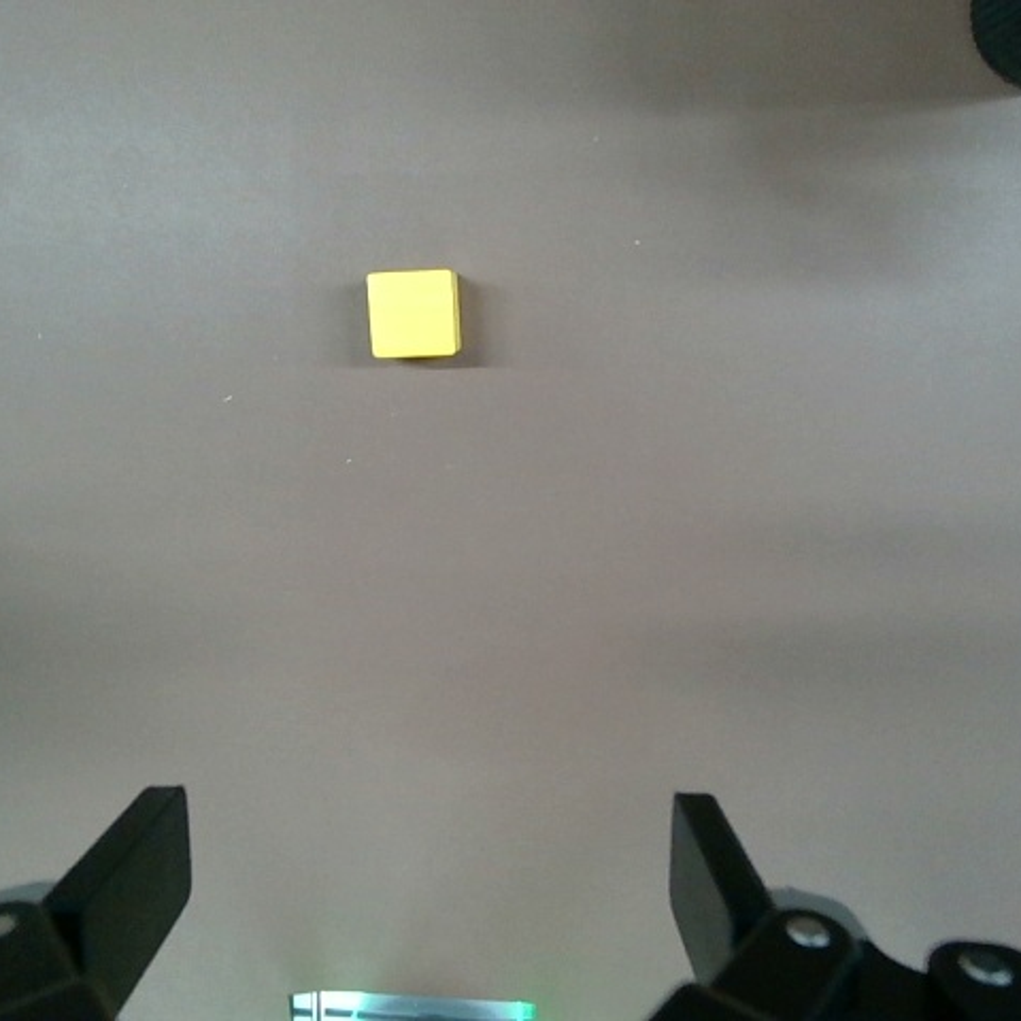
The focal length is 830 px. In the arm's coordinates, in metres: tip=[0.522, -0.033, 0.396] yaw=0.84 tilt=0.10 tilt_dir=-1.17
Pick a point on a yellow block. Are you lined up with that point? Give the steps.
Yellow block: pixel (413, 303)
Going straight down, the gripper lands at: (494, 481)
Offset right in the image ≈ -0.045 m
Offset up in the image ≈ 0.114 m
Image right, in the arm's axes = (cos(yaw), sin(yaw)) = (cos(0.84), sin(0.84)) = (0.667, 0.745)
Image up, in the arm's axes = (-sin(yaw), cos(yaw)) = (-0.745, 0.667)
Move = offset right * image right + offset up * image up = -0.045 * (0.667, 0.745) + 0.114 * (-0.745, 0.667) = (-0.115, 0.043) m
New position = tip + move = (0.522, -0.033) + (-0.115, 0.043) = (0.407, 0.010) m
Distance to move = sqrt((-0.115)^2 + 0.043^2) = 0.123 m
Lined up (within 0.02 m)? 0.123 >= 0.02, so no
